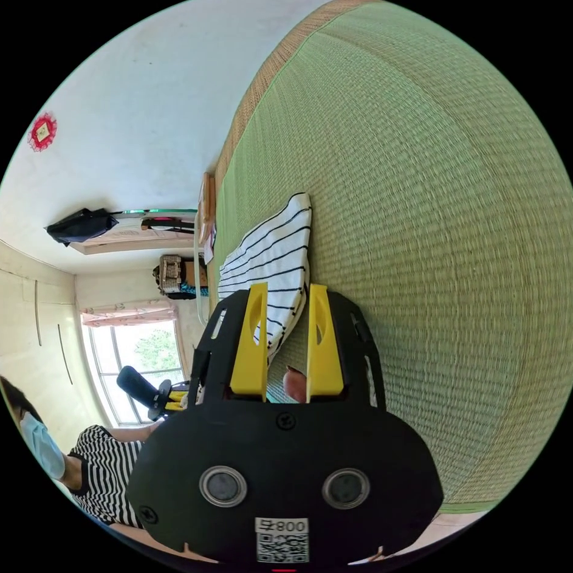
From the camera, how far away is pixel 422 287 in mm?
97

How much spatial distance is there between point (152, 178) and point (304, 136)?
1.09 metres

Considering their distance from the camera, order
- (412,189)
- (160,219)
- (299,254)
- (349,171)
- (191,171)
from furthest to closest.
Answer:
(160,219)
(191,171)
(299,254)
(349,171)
(412,189)

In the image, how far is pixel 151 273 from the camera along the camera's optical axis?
239.8 cm

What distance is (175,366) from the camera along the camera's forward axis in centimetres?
264.1

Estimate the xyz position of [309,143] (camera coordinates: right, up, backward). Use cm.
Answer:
(3.0, 19.1, -18.3)

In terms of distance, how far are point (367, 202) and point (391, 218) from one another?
0.03 meters

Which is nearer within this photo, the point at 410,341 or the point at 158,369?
the point at 410,341

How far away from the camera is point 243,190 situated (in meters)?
0.41

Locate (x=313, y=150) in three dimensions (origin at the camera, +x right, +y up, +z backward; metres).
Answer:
(0.034, 0.174, -0.178)

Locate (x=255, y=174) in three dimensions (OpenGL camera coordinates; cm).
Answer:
(-7.1, 25.7, -34.3)

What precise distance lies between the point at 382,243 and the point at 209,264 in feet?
3.81

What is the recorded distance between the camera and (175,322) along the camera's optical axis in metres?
2.61

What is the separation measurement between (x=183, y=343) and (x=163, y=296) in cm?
89.8

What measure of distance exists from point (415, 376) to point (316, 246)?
0.530 feet

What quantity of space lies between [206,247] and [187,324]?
2.29m

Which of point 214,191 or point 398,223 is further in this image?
point 214,191

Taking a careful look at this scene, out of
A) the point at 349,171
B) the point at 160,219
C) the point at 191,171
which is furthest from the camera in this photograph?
the point at 160,219

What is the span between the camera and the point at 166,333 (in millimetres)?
2579

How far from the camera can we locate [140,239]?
1.57 m

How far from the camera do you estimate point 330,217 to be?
0.561 ft

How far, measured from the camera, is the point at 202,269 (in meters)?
2.42

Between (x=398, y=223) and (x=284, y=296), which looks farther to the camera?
(x=284, y=296)
